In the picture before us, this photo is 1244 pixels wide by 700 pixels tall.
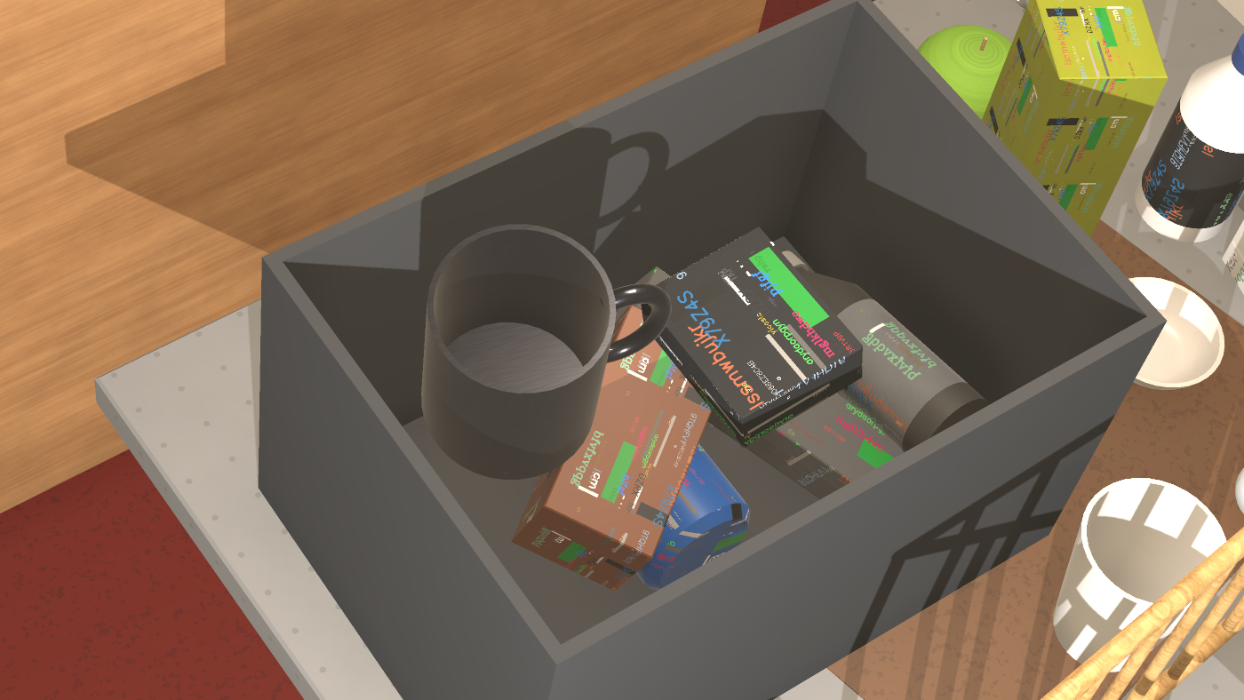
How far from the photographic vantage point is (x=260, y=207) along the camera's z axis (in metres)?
1.922

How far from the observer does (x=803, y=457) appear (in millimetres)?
1356

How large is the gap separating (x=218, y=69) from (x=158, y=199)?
130 mm

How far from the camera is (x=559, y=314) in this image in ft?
4.073

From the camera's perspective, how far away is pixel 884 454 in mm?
1372

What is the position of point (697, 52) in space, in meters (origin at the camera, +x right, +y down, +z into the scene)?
(0.069, -0.268, 2.176)

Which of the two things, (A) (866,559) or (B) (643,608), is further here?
(A) (866,559)

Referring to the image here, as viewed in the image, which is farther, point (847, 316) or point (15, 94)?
point (15, 94)

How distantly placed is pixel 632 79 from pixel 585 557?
933 mm

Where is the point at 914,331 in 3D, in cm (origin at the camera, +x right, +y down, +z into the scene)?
(17.4, -1.1, 143.0)

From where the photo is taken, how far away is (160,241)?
1870 mm

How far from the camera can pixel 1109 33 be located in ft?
4.595

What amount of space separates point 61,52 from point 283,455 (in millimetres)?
466

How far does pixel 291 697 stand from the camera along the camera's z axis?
196.4cm

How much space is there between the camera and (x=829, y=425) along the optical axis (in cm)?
136.2

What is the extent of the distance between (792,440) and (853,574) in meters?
0.126

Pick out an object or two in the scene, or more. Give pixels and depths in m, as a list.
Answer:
- mug (522, 338): 1.263 m

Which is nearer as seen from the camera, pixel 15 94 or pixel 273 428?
pixel 273 428
